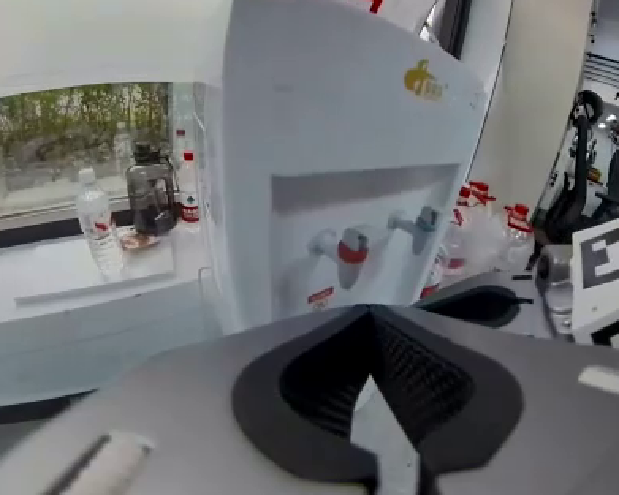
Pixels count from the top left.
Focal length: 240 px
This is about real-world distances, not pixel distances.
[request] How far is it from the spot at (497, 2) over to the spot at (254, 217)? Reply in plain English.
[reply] The distance from the spot at (497, 2) to the spot at (254, 217) is 162.3 cm.
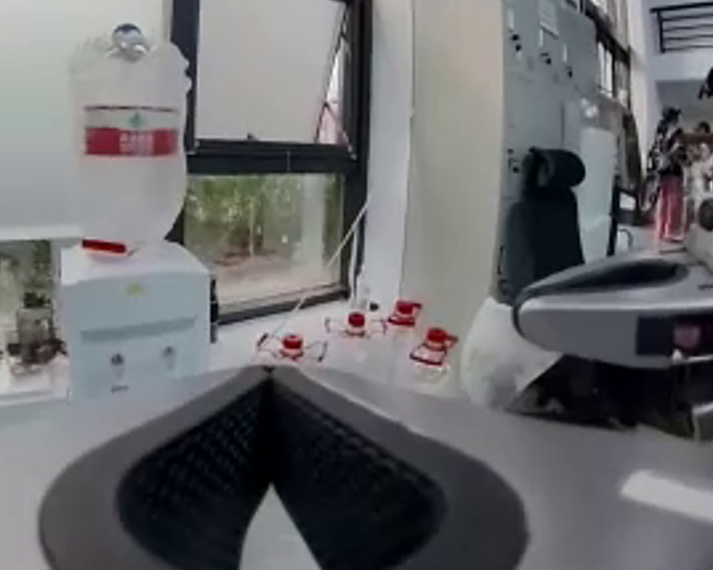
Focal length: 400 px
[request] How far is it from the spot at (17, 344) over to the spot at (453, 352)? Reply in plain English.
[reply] The distance from the spot at (17, 344) to the spot at (453, 352) is 148.7 cm.
